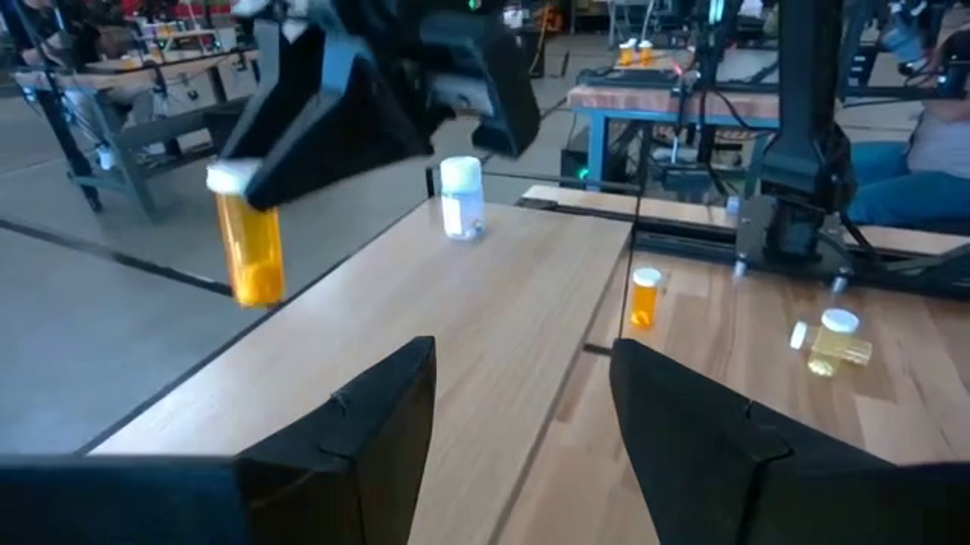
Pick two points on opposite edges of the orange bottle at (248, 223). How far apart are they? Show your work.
True size ≈ 6.8 cm
Opposite edges: (234, 162), (268, 306)
Size in the image = √((268 − 234)² + (306 − 162)²) = 148 px
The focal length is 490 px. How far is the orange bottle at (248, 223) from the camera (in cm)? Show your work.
Distance from the camera = focal length × true size ÷ size in the image = 490 × 6.8 ÷ 148 = 22.5 cm
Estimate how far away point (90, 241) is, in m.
2.749
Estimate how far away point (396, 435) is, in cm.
7.1
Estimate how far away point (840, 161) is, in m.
0.532
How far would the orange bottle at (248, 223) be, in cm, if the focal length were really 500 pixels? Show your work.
Distance from the camera = focal length × true size ÷ size in the image = 500 × 6.8 ÷ 148 = 23.0 cm
